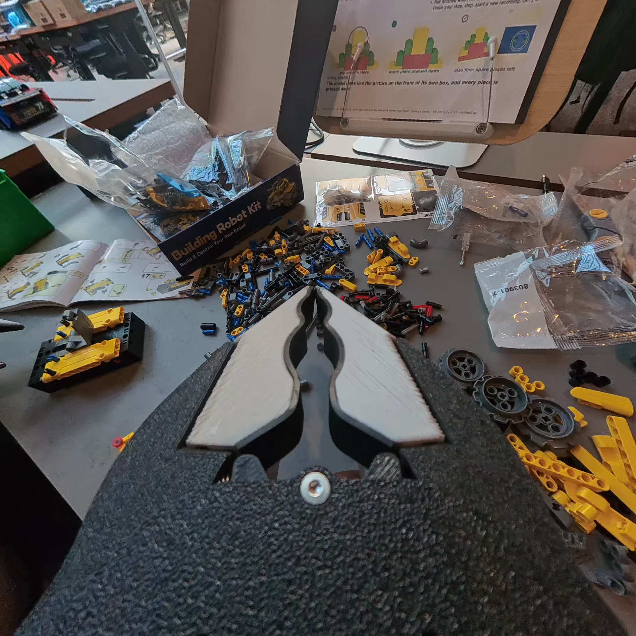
What's the camera depth reading for pixel (432,433)? Tell me briefly.
Answer: Roughly 66 millimetres.
Pixel (264,262) or pixel (394,376), which one's closer? Tell me briefly.
Answer: Looks like pixel (394,376).
Estimate how far pixel (432,433) lies from pixel (82,28) in the physical scene. Tell me briefly.
Answer: Somewhere around 3735 millimetres.
Please report the distance between the lens and pixel (543,100). Tell me briefly.
Answer: Somewhere near 321 millimetres.
